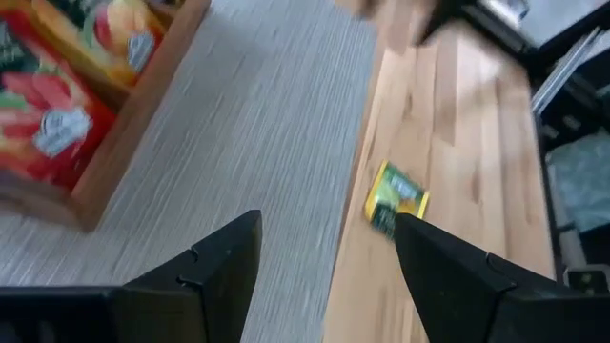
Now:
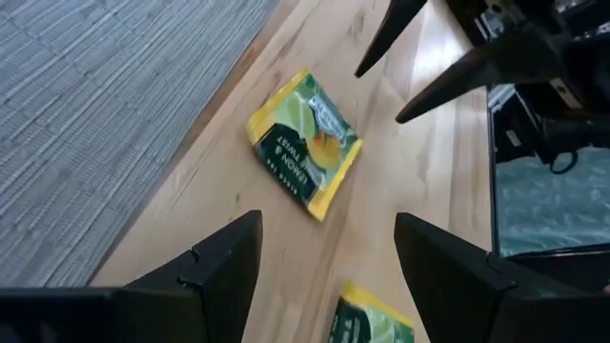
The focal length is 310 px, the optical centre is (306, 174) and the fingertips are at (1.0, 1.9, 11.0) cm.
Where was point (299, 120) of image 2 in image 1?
[389, 196]
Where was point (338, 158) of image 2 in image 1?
[416, 209]
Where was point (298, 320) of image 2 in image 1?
[413, 311]
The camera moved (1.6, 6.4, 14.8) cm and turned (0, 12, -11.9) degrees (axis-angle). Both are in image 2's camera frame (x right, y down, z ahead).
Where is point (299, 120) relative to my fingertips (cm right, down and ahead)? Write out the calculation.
In image 1: (389, 196)
Lens distortion: small
Without the rotation = (389, 196) rotated by (0, -12, 11.9) degrees = (317, 205)
Parallax in y = 205 - 120 = 85 px
Pixels from centre = 205 - 174 = 31 px
Depth = (focal length * move down - pixels from centre * move ahead) / parallax = (310 * 6.4 - 31 * 14.8) / 85 = (1984 - 458.8) / 85 = 1525.2 / 85 = 17.9 cm
Right of the camera = (x - centre x) * depth / focal length = (299 - 306) * 17.9 / 310 = -0.4 cm
Down from the camera = (y - centre y) * depth / focal length = (120 - 174) * 17.9 / 310 = -3.1 cm
Offset = (right, down, depth) - fingertips = (-0.4, -3.1, 17.9) - (1.0, 1.9, 11.0) = (-1.4, -5.0, 6.9) cm
Would the fingertips close on that exact spot? no
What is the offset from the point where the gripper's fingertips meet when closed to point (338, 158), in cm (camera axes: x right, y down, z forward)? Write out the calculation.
In image 1: (416, 209)
Lens distortion: small
Without the rotation = (416, 209) rotated by (0, -12, 11.9) degrees = (339, 222)
Parallax in y = 222 - 158 = 64 px
Pixels from centre = 222 - 174 = 48 px
Depth = (focal length * move down - pixels from centre * move ahead) / parallax = (310 * 6.4 - 48 * 14.8) / 64 = (1984 - 710.4) / 64 = 1273.6 / 64 = 19.9 cm
Right of the camera = (x - centre x) * depth / focal length = (338 - 306) * 19.9 / 310 = 2.1 cm
Down from the camera = (y - centre y) * depth / focal length = (158 - 174) * 19.9 / 310 = -1.0 cm
Offset = (right, down, depth) - fingertips = (2.1, -1.0, 19.9) - (1.0, 1.9, 11.0) = (1.1, -2.9, 8.9) cm
Would the fingertips close on that exact spot? no
